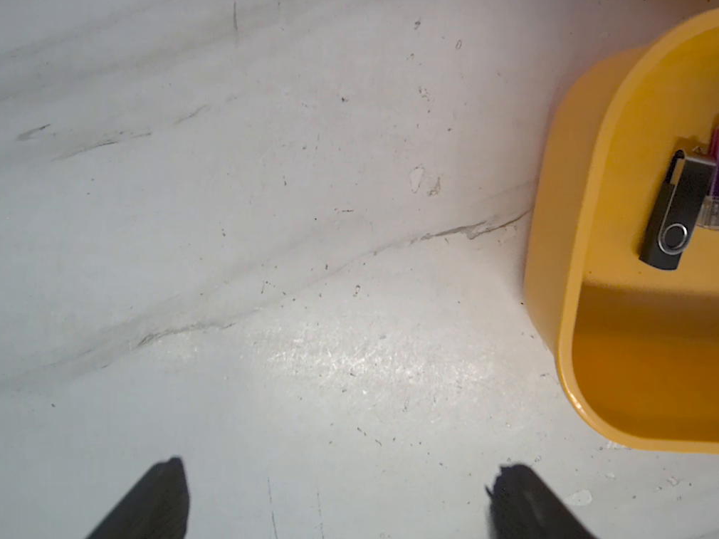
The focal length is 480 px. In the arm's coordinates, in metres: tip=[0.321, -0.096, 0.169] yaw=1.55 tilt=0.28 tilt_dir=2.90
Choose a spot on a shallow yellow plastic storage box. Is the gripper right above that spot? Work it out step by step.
Shallow yellow plastic storage box: pixel (693, 354)
Where the gripper would land: (330, 264)
Gap right in the image: about 0.194 m
Gap up in the image: about -0.049 m
Image right, in the arm's axes = (cos(yaw), sin(yaw)) = (cos(1.55), sin(1.55)) = (0.021, 1.000)
Image up, in the arm's axes = (-sin(yaw), cos(yaw)) = (-1.000, 0.021)
Move = gap right * image right + gap up * image up = 0.194 * (0.021, 1.000) + (-0.049) * (-1.000, 0.021) = (0.053, 0.193) m
Goal = tip + move = (0.321, -0.096) + (0.053, 0.193) = (0.374, 0.097) m
Length of the move = sqrt(0.053^2 + 0.193^2) = 0.200 m
Lined up (within 0.02 m)? 0.200 >= 0.02, so no
